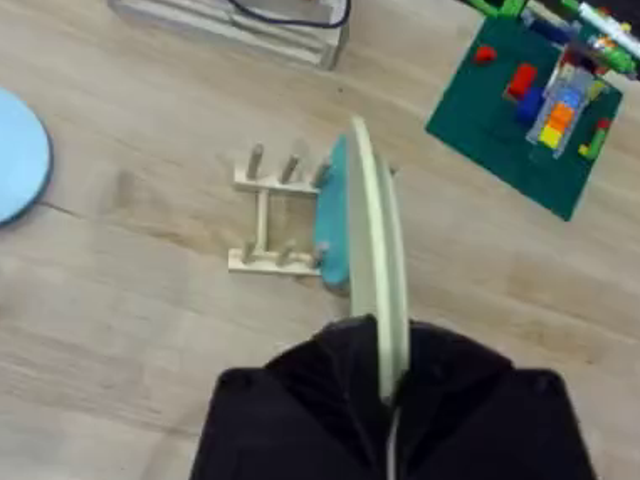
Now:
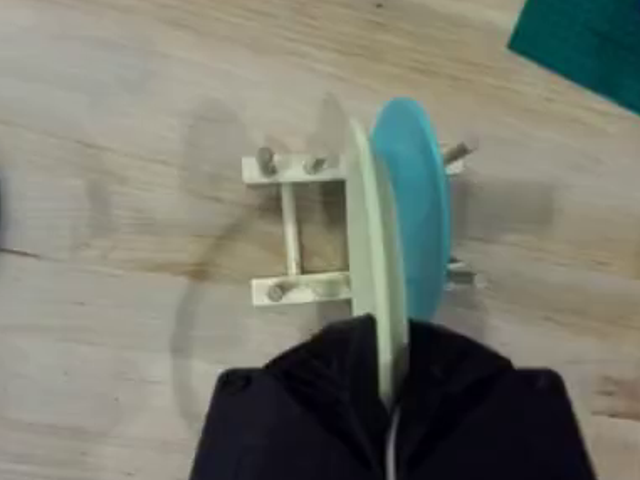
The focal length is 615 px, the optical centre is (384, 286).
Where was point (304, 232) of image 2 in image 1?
[271, 225]
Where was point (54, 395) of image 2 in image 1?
[61, 316]
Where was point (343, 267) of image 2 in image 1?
[296, 254]
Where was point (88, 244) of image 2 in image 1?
[111, 210]
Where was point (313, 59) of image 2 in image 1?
[292, 115]
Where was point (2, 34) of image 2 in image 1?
[80, 65]
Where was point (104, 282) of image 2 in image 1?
[118, 239]
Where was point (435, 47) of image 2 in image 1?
[376, 122]
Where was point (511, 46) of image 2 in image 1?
[427, 129]
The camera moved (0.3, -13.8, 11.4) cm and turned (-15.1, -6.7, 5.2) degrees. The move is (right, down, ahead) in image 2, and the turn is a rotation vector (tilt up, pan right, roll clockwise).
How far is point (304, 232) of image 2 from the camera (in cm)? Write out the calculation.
Match in image 1: (271, 225)
Lens distortion: small
Corrected for the turn = (271, 225) rotated by (15.1, 6.7, -5.2) degrees = (327, 63)
Shift in y = 63 − 232 = -169 px
Pixels from centre = 63 − 286 = -223 px
Depth = (focal length × move down − pixels from centre × move ahead) ÷ shift = (615 × (-13.8) − (-223) × 11.4) ÷ (-169) = (-8487 − (-2542.2)) ÷ (-169) = -5944.8 ÷ (-169) = 35.2 cm
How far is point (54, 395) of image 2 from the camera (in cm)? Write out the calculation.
Match in image 1: (61, 316)
Lens distortion: small
Corrected for the turn = (61, 316) rotated by (15.1, 6.7, -5.2) degrees = (140, 180)
Shift in y = 180 − 395 = -215 px
Pixels from centre = 180 − 286 = -106 px
Depth = (focal length × move down − pixels from centre × move ahead) ÷ shift = (615 × (-13.8) − (-106) × 11.4) ÷ (-215) = (-8487 − (-1208.4)) ÷ (-215) = -7278.6 ÷ (-215) = 33.9 cm
